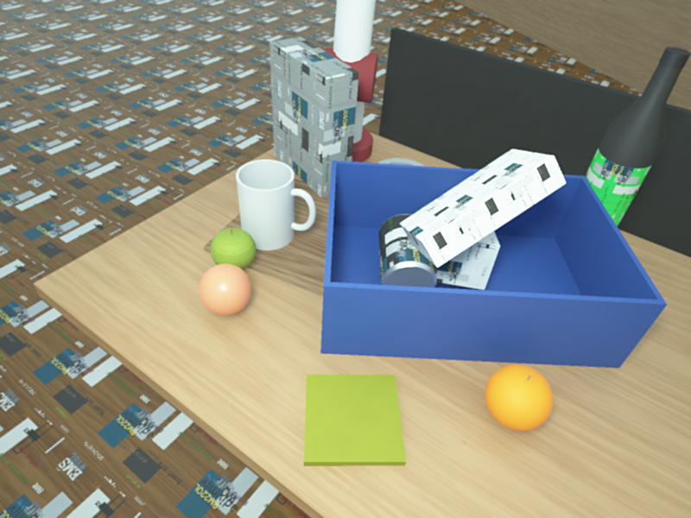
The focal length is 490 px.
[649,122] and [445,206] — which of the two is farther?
[649,122]

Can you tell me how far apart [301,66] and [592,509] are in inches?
27.05

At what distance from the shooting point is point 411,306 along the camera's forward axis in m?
0.54

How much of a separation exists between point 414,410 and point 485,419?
8.2 cm

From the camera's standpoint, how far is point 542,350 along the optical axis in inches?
23.46

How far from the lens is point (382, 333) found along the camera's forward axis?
578mm

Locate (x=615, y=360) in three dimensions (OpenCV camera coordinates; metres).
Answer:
(0.337, 0.127, 0.607)

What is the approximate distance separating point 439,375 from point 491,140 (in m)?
0.75

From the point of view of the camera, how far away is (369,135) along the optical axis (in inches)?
37.75

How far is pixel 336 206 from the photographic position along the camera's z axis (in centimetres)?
76.5

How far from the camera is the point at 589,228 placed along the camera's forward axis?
695 millimetres

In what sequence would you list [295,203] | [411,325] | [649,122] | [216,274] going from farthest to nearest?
[295,203] > [649,122] > [216,274] > [411,325]

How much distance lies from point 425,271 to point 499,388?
0.18 metres

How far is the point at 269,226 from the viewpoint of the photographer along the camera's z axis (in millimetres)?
712

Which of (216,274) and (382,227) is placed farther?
(382,227)

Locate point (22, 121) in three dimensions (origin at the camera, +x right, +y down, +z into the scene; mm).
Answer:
(-1599, -681, 2403)

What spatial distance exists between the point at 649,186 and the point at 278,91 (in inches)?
30.63

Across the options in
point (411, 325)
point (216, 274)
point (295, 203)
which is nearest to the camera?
point (411, 325)

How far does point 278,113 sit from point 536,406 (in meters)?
0.64

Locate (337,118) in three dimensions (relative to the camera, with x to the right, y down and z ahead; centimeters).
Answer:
(-1.3, -22.1, 76.5)

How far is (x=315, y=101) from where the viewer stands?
75.3 centimetres

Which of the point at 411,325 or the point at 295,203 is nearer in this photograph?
the point at 411,325

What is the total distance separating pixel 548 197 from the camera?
0.75 metres
